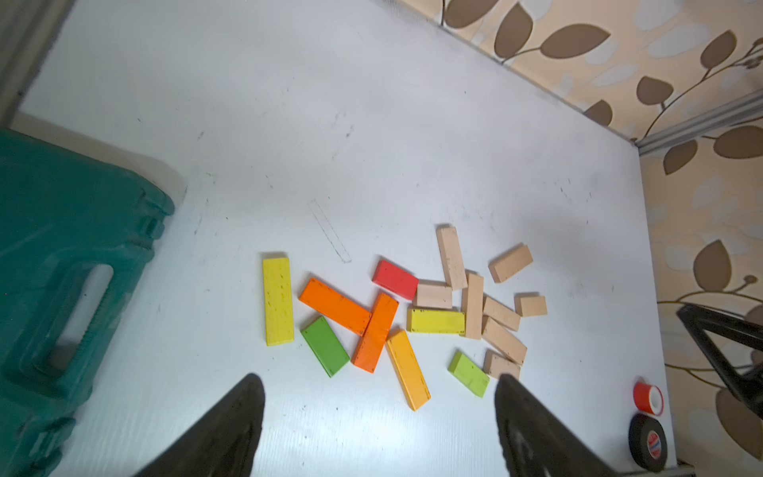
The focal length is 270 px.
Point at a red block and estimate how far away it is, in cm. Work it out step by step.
Position in the image: (393, 279)
Edges: (376, 269), (416, 290)
Apparent size = sqrt((416 - 376)^2 + (290 - 269)^2) = 45 px
Physical size: about 6.3 cm
Distance from the camera = focal length * physical size / apparent size = 270 * 6.3 / 45 = 37.8 cm
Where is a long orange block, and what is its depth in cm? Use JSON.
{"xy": [369, 348], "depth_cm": 32.6}
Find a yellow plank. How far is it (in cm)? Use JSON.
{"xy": [276, 275], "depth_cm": 30.3}
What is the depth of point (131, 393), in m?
0.248
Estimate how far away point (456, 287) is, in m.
0.393
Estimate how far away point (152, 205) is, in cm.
24.6
